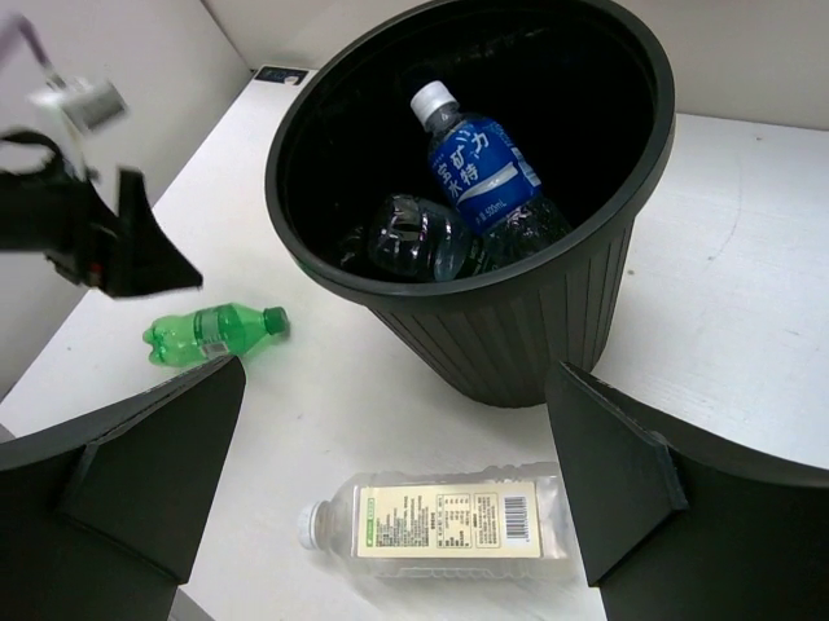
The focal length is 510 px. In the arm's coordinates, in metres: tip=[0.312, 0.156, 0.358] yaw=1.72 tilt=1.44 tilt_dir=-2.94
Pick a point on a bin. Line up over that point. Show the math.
Bin: at (571, 74)
Spot straight below the gripper: (520, 520)
Offset right in the picture ~ 0.083 m
Offset up in the picture ~ 0.264 m
Picture right, in the arm's axes = (cos(yaw), sin(yaw)) = (cos(1.72), sin(1.72)) = (-0.149, 0.989)
Picture up, in the arm's axes = (-sin(yaw), cos(yaw)) = (-0.989, -0.149)
Move = offset right * picture right + offset up * picture up = 0.083 * (-0.149, 0.989) + 0.264 * (-0.989, -0.149) = (-0.273, 0.043) m
Goal = tip + move = (0.312, 0.156) + (-0.273, 0.043) = (0.039, 0.199) m
Length of the move = sqrt((-0.273)**2 + 0.043**2) = 0.276 m
Lined up to begin with (within 0.02 m)? 0.276 >= 0.02, so no
